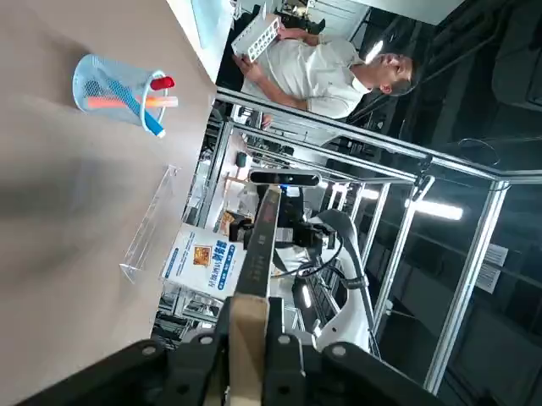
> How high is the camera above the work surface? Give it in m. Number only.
0.288
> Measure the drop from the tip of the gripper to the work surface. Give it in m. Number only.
0.299
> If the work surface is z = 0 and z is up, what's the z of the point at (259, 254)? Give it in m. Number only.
0.293
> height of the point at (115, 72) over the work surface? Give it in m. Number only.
0.043
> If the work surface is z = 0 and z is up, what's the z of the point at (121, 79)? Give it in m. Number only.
0.055
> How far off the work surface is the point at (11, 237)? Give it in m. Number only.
0.000
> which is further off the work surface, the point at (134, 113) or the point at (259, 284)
point at (259, 284)
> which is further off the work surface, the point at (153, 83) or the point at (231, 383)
point at (231, 383)
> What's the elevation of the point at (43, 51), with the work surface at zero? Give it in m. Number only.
0.000
